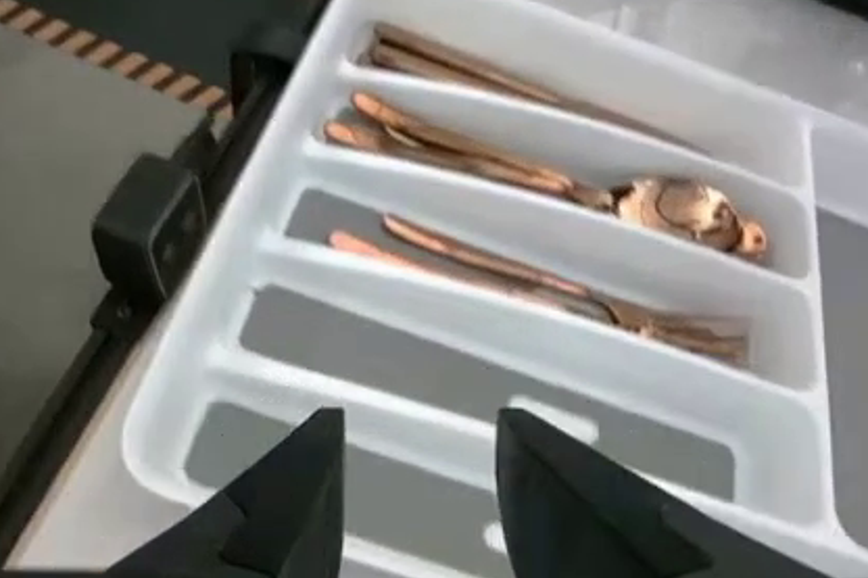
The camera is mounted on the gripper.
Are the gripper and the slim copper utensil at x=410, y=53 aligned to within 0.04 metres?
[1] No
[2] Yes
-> 1
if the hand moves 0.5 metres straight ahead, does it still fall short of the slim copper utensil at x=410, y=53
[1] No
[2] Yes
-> 1
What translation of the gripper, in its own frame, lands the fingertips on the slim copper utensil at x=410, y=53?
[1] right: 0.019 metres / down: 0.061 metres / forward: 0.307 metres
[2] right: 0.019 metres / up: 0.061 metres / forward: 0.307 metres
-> 2
